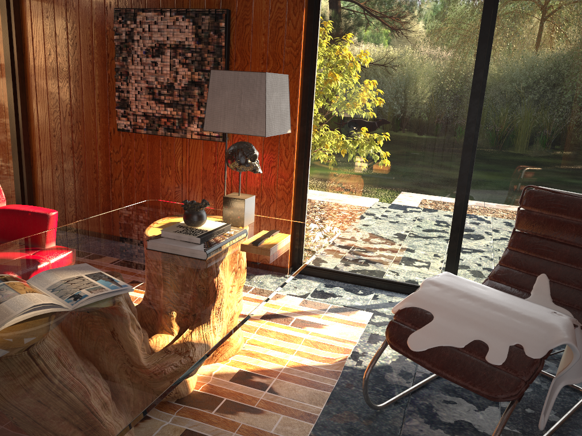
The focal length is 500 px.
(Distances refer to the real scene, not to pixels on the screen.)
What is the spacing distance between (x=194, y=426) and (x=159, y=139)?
7.69 ft

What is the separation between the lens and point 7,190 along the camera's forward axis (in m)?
4.32

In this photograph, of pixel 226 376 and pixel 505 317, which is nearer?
pixel 505 317

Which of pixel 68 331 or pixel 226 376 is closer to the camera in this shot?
pixel 68 331

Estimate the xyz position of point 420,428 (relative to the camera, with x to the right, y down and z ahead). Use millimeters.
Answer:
(529, 858, 2053)

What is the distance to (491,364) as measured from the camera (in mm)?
1765

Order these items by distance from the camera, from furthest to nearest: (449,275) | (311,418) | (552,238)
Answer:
(552,238) > (449,275) > (311,418)

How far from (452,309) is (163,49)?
104 inches

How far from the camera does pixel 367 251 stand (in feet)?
11.4

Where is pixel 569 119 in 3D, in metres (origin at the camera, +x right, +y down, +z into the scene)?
(1.60, -0.57, 2.90)

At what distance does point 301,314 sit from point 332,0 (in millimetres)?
1967

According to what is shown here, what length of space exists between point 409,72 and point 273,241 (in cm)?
160

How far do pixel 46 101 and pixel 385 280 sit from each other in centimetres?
301

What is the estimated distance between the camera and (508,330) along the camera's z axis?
184 centimetres

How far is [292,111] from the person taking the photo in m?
3.35

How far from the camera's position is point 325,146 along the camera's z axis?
3401mm

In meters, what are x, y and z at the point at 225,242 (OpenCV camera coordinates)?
(-0.27, 0.10, 2.11)

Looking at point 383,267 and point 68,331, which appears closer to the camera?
point 68,331

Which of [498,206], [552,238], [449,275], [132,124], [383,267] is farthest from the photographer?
[132,124]

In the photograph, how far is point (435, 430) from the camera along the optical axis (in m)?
2.04

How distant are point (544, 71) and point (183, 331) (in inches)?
101

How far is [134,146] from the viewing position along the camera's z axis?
3.85m

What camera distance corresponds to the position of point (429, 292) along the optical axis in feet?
6.92
